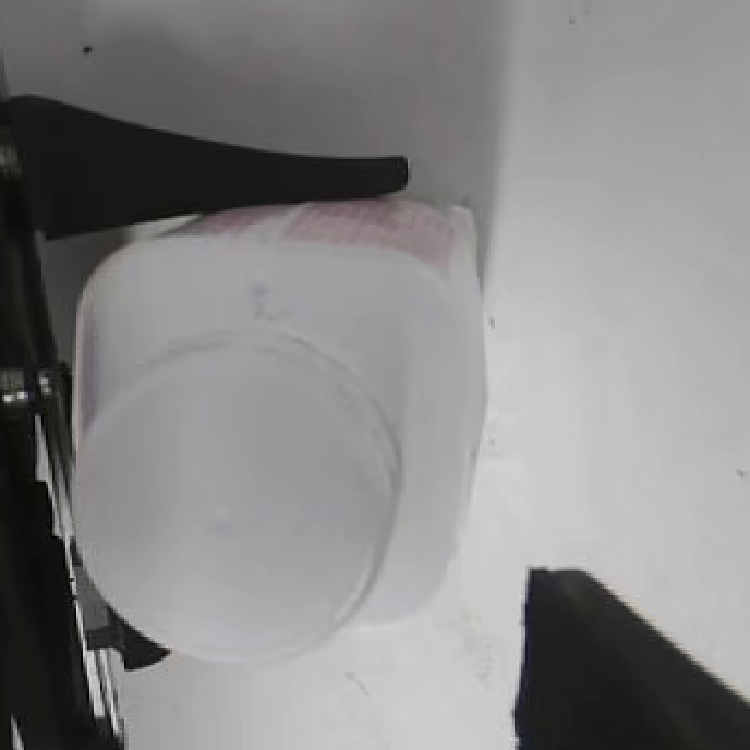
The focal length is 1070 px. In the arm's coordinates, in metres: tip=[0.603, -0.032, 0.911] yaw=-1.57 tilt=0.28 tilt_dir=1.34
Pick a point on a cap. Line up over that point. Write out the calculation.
Cap: pixel (240, 491)
Where the gripper would land: (277, 630)
Offset right in the picture ≈ -0.005 m
Offset up in the picture ≈ 0.017 m
Picture right, in the arm's axes = (cos(yaw), sin(yaw)) = (cos(-1.57), sin(-1.57)) = (0.001, -1.000)
Picture up, in the arm's axes = (-sin(yaw), cos(yaw)) = (1.000, 0.001)
Move = offset right × picture right + offset up × picture up = -0.005 × (0.001, -1.000) + 0.017 × (1.000, 0.001) = (0.017, 0.005) m
Target = tip + move = (0.603, -0.032) + (0.017, 0.005) = (0.620, -0.027) m
Distance to move = √(0.017² + 0.005²) = 0.018 m
Already lined up (within 0.02 m)? 0.018 < 0.02, so yes
